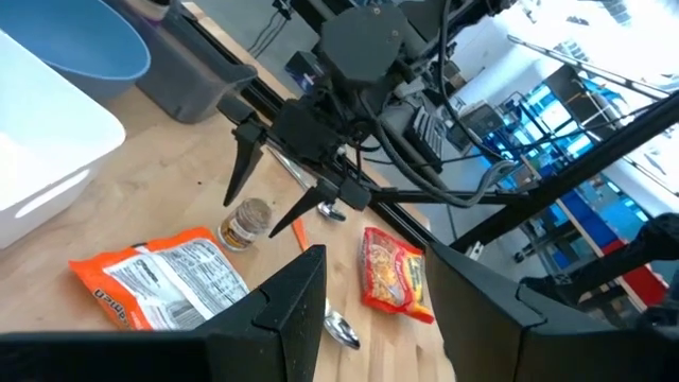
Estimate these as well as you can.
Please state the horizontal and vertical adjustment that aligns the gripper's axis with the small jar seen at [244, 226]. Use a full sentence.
To line the gripper up with the small jar seen at [244, 226] in its own frame, it should move 11.1 cm to the left and 9.6 cm down.
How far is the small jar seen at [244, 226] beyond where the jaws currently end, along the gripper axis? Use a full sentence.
The fingertips would draw even with the small jar seen at [244, 226] after a forward move of 22.3 cm.
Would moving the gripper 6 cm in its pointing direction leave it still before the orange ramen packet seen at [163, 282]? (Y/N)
Y
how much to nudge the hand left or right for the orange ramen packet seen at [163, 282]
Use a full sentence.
The lateral offset of the orange ramen packet seen at [163, 282] from the gripper fingertips is 15.3 cm to the left.
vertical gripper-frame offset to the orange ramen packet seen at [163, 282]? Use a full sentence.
The TCP, moving up or down in the tool frame to center on the orange ramen packet seen at [163, 282], needs to go 10.4 cm down.
